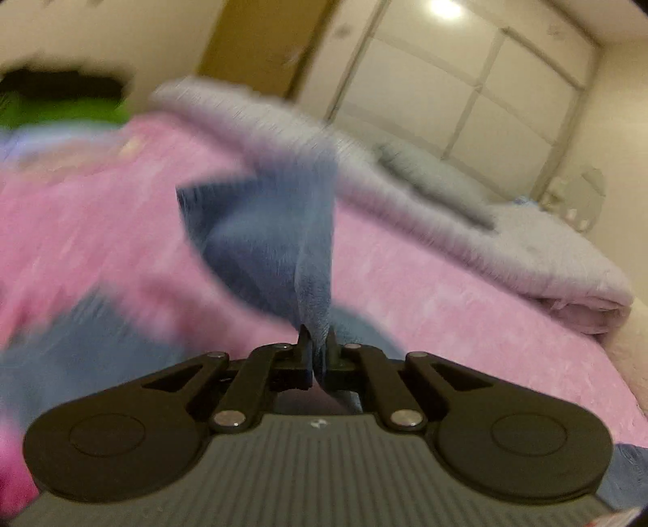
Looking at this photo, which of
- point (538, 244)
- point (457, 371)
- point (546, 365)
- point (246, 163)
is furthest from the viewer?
point (538, 244)

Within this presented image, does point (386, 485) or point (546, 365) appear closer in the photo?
point (386, 485)

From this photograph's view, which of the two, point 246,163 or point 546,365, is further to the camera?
point 246,163

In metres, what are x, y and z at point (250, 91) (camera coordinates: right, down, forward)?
(-0.481, -1.182, 1.835)

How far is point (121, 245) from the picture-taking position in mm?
310

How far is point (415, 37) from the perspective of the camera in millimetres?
1605

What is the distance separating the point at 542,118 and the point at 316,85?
69.07 inches

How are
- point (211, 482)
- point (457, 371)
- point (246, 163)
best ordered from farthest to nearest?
1. point (246, 163)
2. point (457, 371)
3. point (211, 482)

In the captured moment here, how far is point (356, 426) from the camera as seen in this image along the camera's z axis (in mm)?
58

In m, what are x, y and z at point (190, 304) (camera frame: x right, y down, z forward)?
(-0.134, 0.042, 0.292)

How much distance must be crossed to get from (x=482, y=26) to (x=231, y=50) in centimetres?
184.8

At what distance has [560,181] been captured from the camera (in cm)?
166.7

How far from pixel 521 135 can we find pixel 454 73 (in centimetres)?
69.6

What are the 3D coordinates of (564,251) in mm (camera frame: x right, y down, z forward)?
(882, -42, 839)

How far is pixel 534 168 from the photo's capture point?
1876mm

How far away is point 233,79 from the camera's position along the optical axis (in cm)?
181.7

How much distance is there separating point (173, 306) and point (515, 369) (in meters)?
0.568

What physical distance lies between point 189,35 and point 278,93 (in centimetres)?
82.2

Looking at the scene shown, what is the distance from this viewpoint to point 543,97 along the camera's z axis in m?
1.610

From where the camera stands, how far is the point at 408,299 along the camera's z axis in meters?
0.515

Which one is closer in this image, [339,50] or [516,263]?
[516,263]

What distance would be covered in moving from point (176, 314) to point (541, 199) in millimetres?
2393

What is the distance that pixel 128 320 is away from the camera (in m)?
0.212
